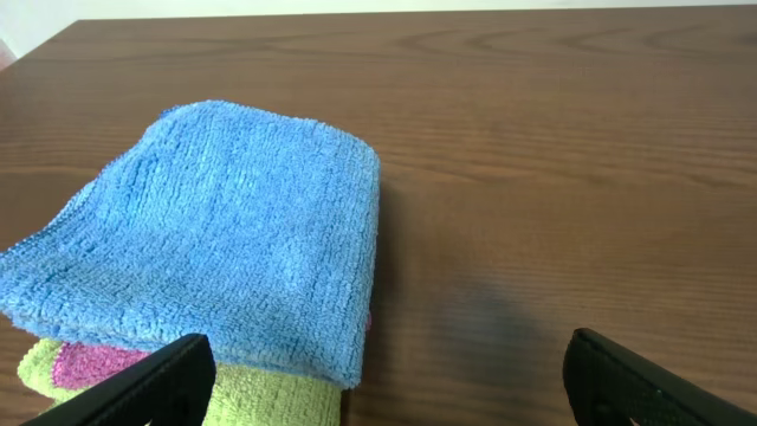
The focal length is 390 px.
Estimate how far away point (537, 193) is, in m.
0.295
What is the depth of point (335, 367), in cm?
14.9
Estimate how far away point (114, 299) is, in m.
0.142
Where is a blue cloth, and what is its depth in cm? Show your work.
Position in the image: (211, 241)
Edges: (65, 208), (373, 259)
Size in the image = sqrt((373 - 65)**2 + (259 - 208)**2) = 312 px
Actual size ~ 13.3 cm
Distance = focal length * actual size / size in the image = 390 * 13.3 / 312 = 16.6 cm
